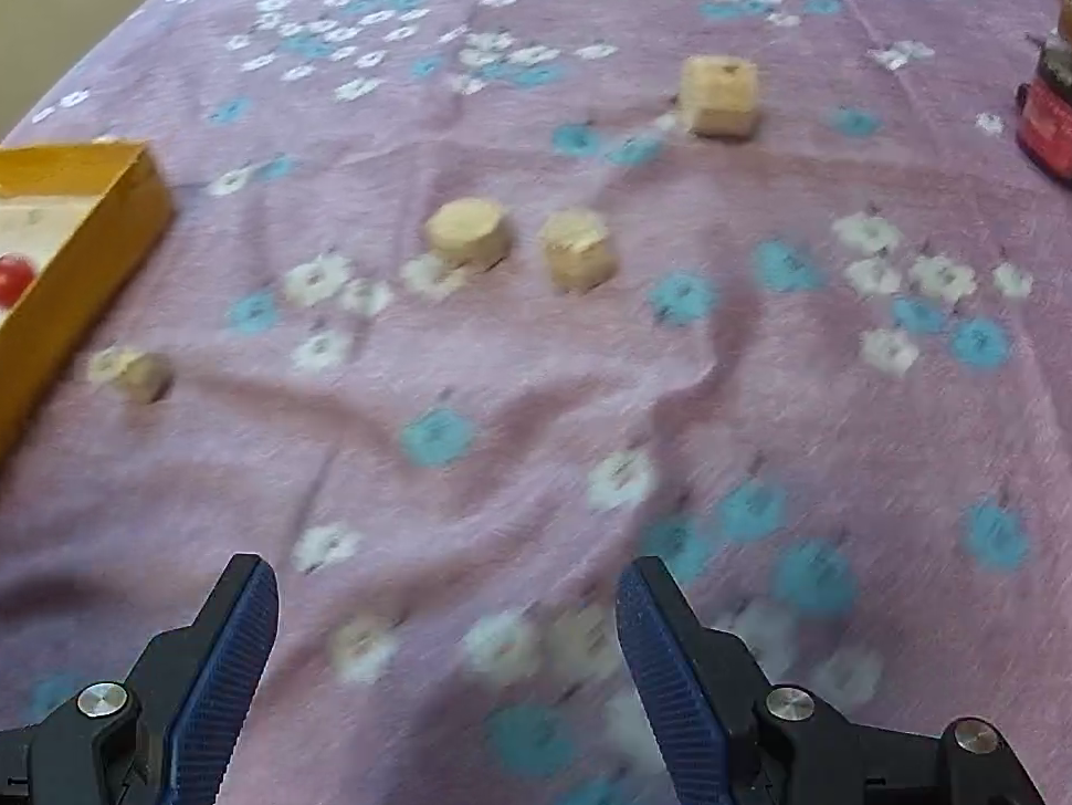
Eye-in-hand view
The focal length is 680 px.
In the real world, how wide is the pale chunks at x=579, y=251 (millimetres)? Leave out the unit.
24
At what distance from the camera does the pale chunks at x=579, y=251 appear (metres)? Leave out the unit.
0.216
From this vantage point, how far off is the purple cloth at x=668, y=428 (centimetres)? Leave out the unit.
18.9
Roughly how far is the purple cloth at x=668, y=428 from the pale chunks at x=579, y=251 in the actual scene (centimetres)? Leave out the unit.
6.6
